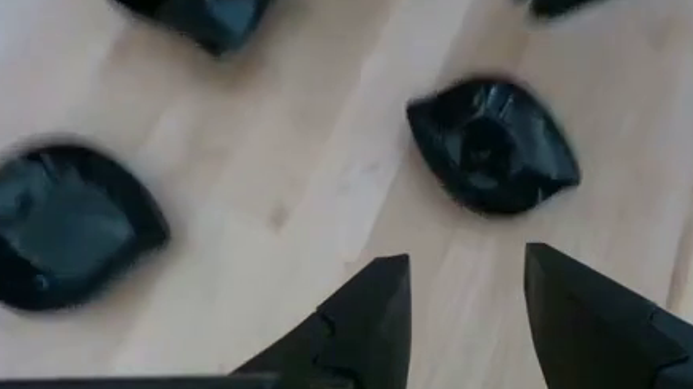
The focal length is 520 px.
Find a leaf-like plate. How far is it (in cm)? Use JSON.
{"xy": [491, 143], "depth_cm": 30.2}
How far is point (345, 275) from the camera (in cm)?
29.1
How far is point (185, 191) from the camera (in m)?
0.290
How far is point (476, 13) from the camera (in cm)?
35.3
